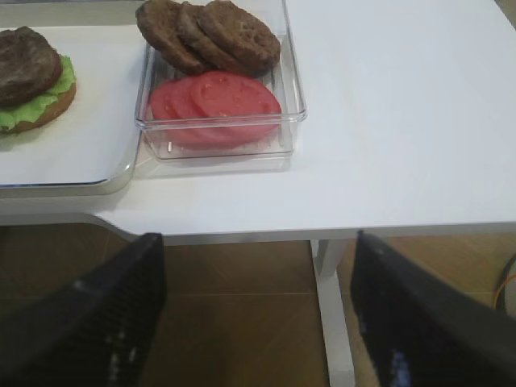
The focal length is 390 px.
(1) Quick one: lateral offset from the jaws to the hamburger seen at [38, 88]?
Solution: 0.192 meters left
(2) How much approach distance remains between the fingertips and the hamburger seen at [38, 88]?
Solution: 0.249 meters
(3) In the image seen by the wrist camera, must the arm shift upward or downward to aim at the hamburger seen at [38, 88]?
Solution: Up
